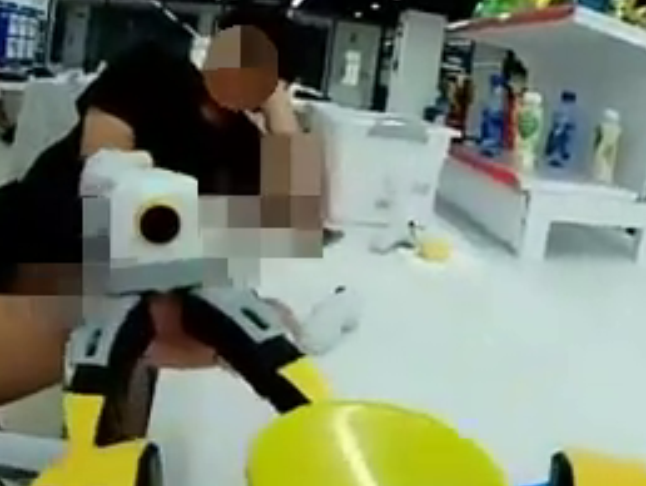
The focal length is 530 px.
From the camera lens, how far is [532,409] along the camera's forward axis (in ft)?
1.697

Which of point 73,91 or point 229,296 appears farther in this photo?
point 73,91

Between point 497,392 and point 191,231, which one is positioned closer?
point 191,231

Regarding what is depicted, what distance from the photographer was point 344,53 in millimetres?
5577

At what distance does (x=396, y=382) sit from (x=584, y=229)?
3.573 ft

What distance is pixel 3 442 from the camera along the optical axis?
0.450 m

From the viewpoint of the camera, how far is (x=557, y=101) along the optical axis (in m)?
1.301

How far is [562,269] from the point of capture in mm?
1009

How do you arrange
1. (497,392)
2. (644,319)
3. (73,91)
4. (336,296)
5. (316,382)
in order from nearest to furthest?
1. (316,382)
2. (497,392)
3. (336,296)
4. (644,319)
5. (73,91)

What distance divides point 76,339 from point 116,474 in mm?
186

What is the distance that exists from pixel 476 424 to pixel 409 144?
717mm

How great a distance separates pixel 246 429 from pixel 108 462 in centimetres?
38.5

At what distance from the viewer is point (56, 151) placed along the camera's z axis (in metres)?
1.052

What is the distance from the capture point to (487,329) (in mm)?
711

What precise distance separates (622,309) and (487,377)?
0.405m

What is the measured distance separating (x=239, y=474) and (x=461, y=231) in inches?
36.05

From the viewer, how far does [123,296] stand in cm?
28.7

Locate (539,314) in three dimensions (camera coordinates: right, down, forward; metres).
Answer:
(0.336, 0.116, 0.774)

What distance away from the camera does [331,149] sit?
111.4 cm

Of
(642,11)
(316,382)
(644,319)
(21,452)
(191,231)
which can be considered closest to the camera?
(316,382)

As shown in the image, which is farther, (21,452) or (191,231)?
(21,452)

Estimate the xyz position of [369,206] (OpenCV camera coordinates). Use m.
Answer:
(0.099, -0.078, 1.126)

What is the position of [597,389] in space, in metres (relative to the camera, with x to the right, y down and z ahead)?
(0.323, 0.182, 0.554)
